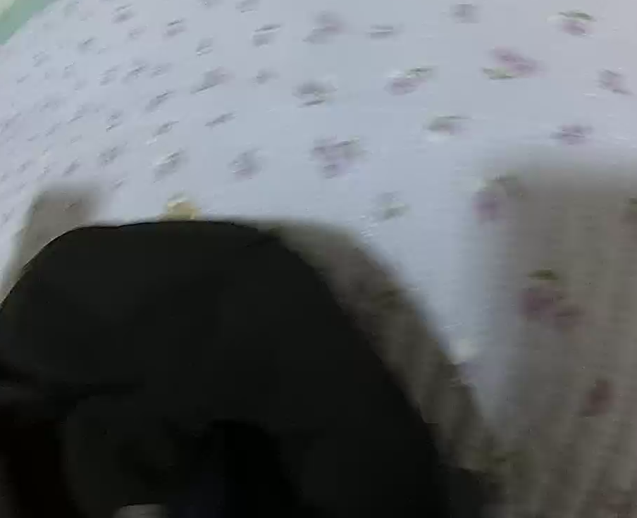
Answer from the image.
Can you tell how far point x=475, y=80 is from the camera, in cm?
11.9 cm or so.
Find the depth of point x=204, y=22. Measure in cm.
Depth: 18.9 cm.
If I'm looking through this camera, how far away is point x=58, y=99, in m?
That's 0.257 m.
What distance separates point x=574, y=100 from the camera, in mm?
Its depth is about 104 mm.
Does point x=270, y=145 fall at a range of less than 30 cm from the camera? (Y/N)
Y
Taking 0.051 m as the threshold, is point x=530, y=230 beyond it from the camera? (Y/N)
Y
